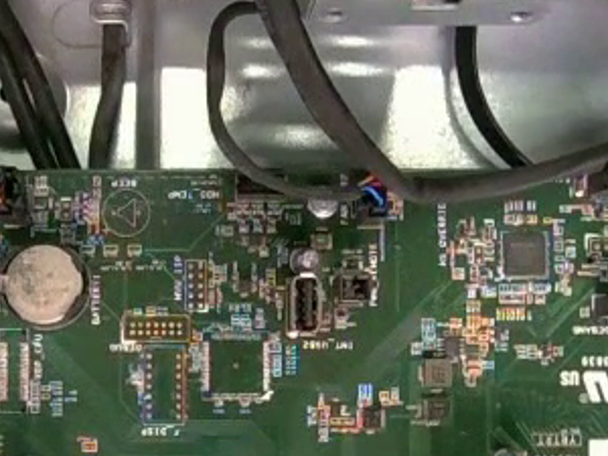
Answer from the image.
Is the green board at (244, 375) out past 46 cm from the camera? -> No.
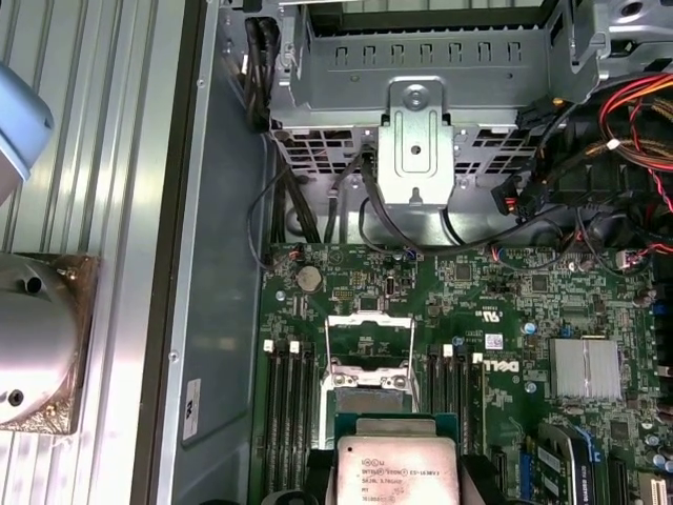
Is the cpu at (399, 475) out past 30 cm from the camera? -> No.
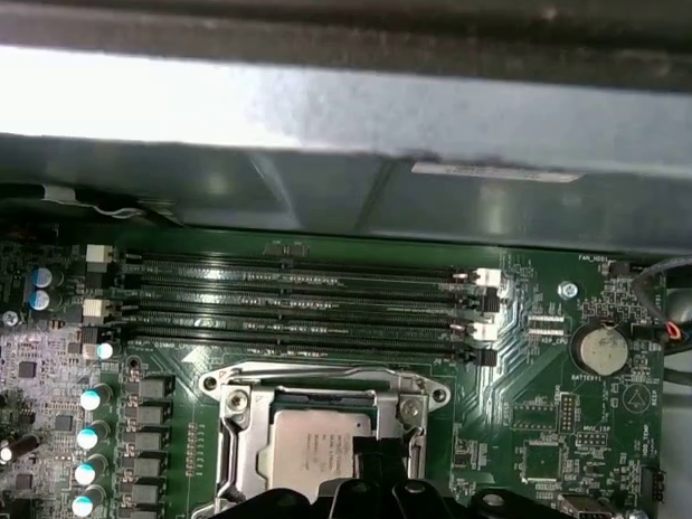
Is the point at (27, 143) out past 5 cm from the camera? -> Yes.
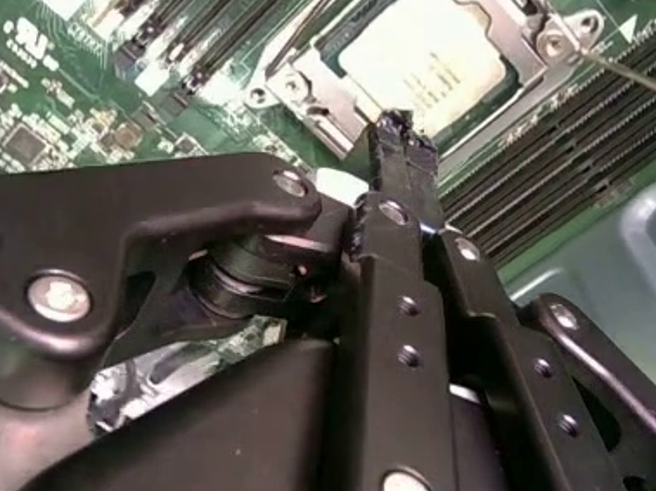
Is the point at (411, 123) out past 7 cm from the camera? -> Yes.
